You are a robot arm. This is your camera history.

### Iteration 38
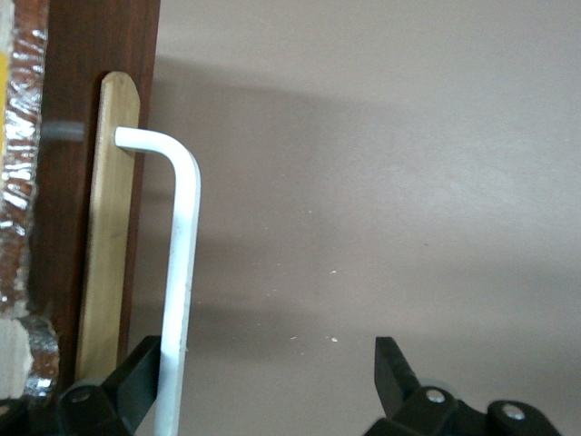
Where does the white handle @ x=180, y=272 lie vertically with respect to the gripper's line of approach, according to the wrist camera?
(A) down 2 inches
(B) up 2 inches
(B) up 2 inches


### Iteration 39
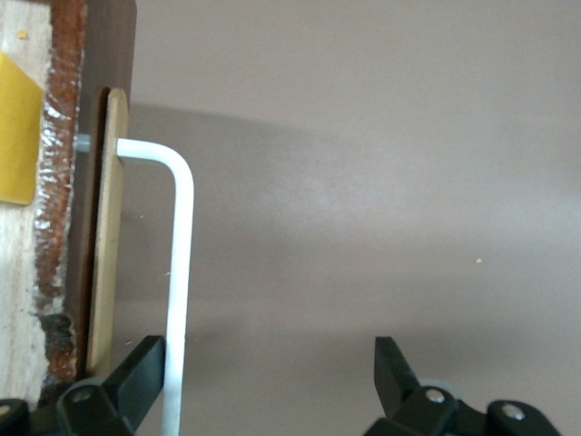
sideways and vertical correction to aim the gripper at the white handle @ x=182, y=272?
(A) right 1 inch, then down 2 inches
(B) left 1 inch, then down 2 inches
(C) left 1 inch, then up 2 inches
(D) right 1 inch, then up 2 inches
(C) left 1 inch, then up 2 inches

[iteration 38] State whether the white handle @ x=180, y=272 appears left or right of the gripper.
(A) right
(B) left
(B) left

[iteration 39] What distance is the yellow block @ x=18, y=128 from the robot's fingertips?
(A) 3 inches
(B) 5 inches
(B) 5 inches

